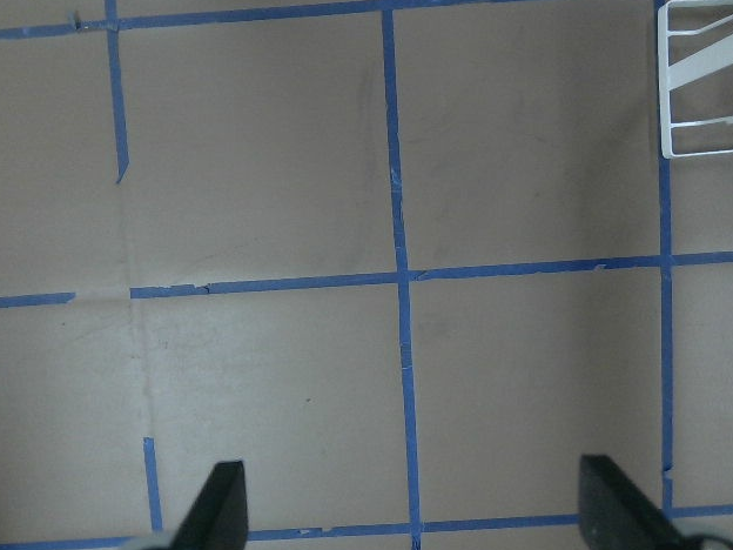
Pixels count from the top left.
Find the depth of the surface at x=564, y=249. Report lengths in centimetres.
49.0 centimetres
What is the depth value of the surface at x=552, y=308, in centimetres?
49.6 centimetres
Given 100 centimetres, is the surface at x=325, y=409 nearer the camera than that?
yep
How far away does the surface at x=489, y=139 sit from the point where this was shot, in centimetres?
48.2 centimetres
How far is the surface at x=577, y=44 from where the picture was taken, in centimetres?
47.3 centimetres
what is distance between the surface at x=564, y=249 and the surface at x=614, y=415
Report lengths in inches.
6.4 inches
